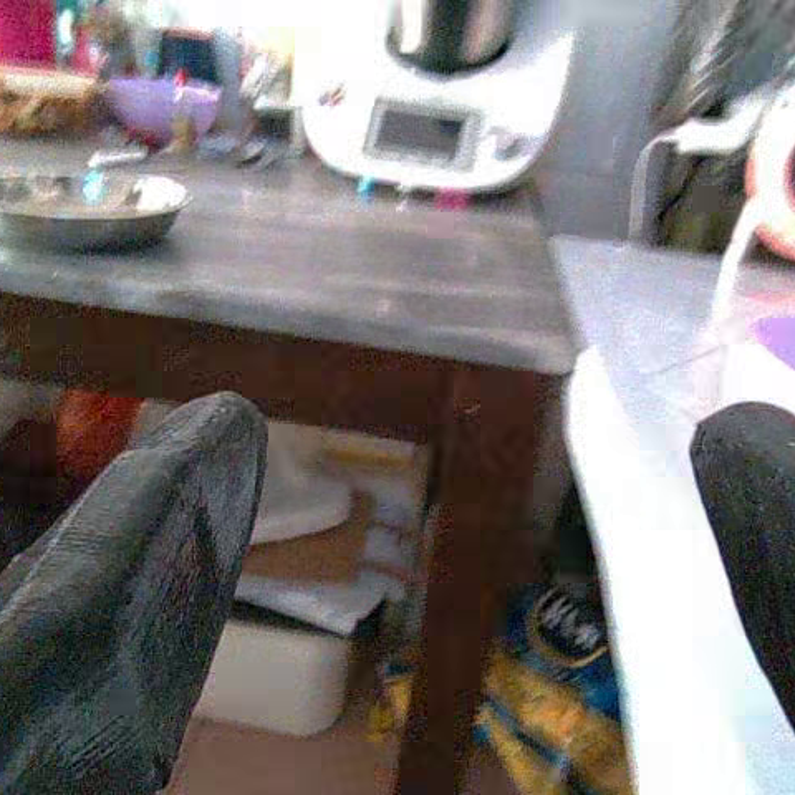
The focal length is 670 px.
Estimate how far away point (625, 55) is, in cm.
87.4
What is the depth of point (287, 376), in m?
0.409
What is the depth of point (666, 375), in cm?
33.9
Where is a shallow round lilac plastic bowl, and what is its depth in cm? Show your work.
Position in the image: (146, 103)
Edge pixels: (113, 110), (217, 110)
Size in the image = 217 - 113 = 104 px
Physical size ≈ 11.8 cm
Distance = focal length × physical size / size in the image = 670 × 11.8 / 104 = 76.0 cm
